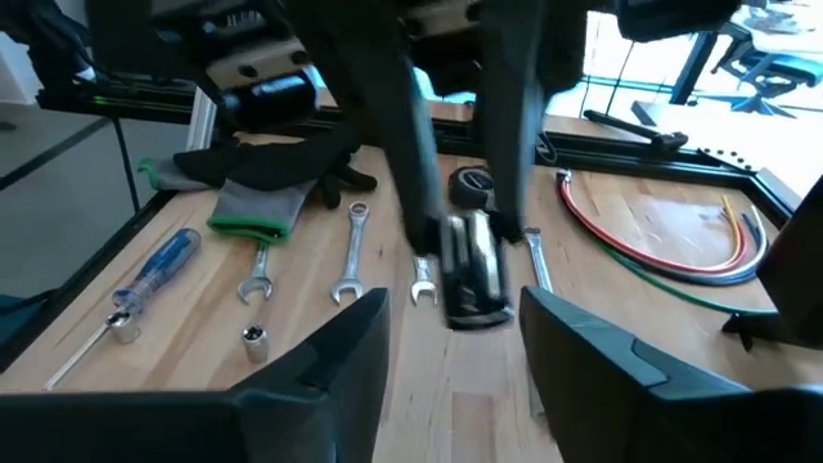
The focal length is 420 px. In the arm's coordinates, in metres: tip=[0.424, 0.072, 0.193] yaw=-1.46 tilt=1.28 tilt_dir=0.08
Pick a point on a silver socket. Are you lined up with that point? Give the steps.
Silver socket: pixel (255, 336)
Spot straight below the gripper: (458, 305)
Gap right in the picture ≈ -0.118 m
Gap up in the picture ≈ 0.125 m (measured in the arm's xy plane; from this camera angle, the point appears below the landing spot)
Picture right, in the arm's axes = (cos(yaw), sin(yaw)) = (cos(-1.46), sin(-1.46)) = (0.111, -0.994)
Picture up, in the arm's axes = (-sin(yaw), cos(yaw)) = (0.994, 0.111)
Move = gap right × picture right + gap up × picture up = -0.118 × (0.111, -0.994) + 0.125 × (0.994, 0.111) = (0.111, 0.131) m
Target = tip + move = (0.424, 0.072) + (0.111, 0.131) = (0.535, 0.203) m
Distance to move = √(0.111² + 0.131²) = 0.172 m
Lined up (within 0.02 m)? 0.172 ≥ 0.02, so no
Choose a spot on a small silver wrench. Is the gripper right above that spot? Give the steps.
Small silver wrench: pixel (358, 210)
Spot straight below the gripper: (458, 305)
Gap right in the picture ≈ -0.064 m
Gap up in the picture ≈ 0.315 m
Picture right, in the arm's axes = (cos(yaw), sin(yaw)) = (cos(-1.46), sin(-1.46)) = (0.111, -0.994)
Picture up, in the arm's axes = (-sin(yaw), cos(yaw)) = (0.994, 0.111)
Move = gap right × picture right + gap up × picture up = -0.064 × (0.111, -0.994) + 0.315 × (0.994, 0.111) = (0.306, 0.099) m
Target = tip + move = (0.424, 0.072) + (0.306, 0.099) = (0.730, 0.171) m
Distance to move = √(0.306² + 0.099²) = 0.322 m
Lined up (within 0.02 m)? 0.322 ≥ 0.02, so no
